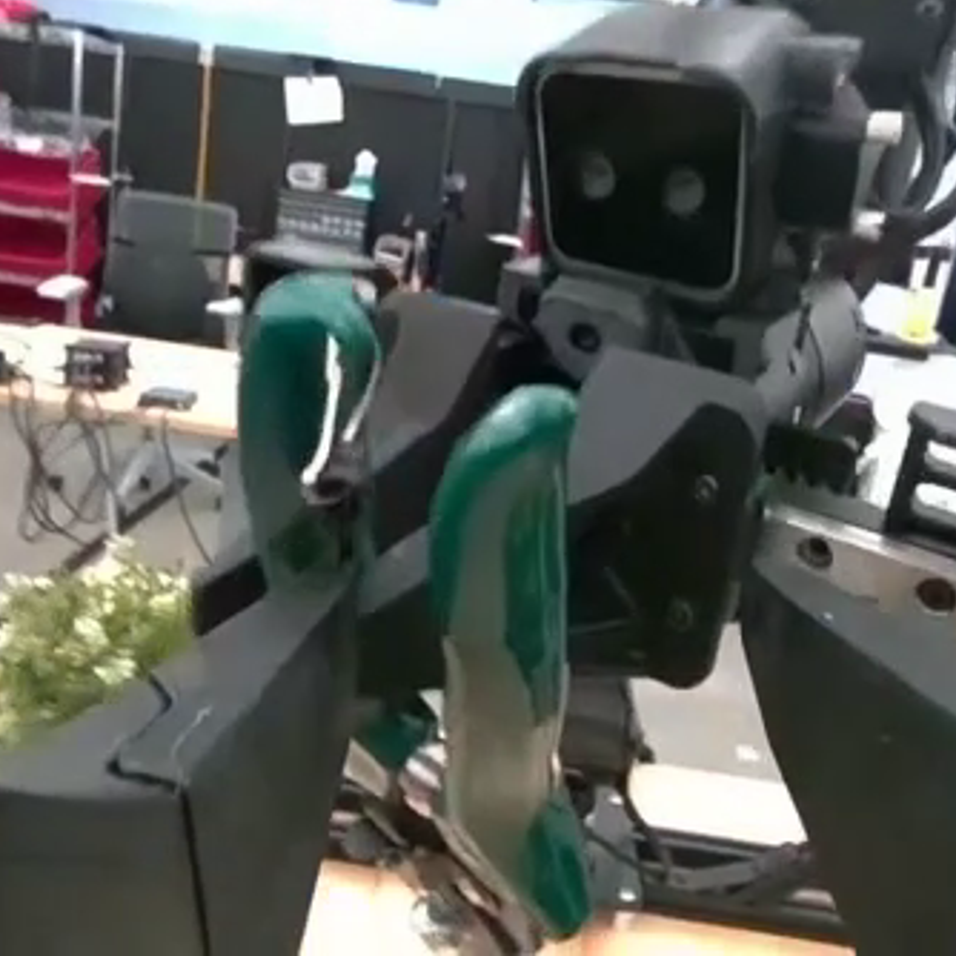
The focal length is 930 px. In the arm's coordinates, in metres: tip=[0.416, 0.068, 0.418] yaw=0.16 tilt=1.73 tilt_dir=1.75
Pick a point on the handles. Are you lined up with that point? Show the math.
Handles: at (510, 613)
Where the gripper would land if lowered vertically: (524, 819)
Gap right in the image ≈ -0.007 m
Gap up in the image ≈ -0.016 m (measured in the arm's xy plane; from this camera angle, the point appears above the landing spot)
Image right, in the arm's axes = (cos(yaw), sin(yaw)) = (cos(0.16), sin(0.16)) = (0.987, 0.159)
Image up, in the arm's axes = (-sin(yaw), cos(yaw)) = (-0.159, 0.987)
Move = gap right × image right + gap up × image up = -0.007 × (0.987, 0.159) + (-0.016) × (-0.159, 0.987) = (-0.004, -0.017) m
Goal = tip + move = (0.416, 0.068) + (-0.004, -0.017) = (0.412, 0.051) m
Distance to move = √((-0.004)² + (-0.017)²) = 0.017 m
Lined up (within 0.02 m)? 0.017 < 0.02, so yes
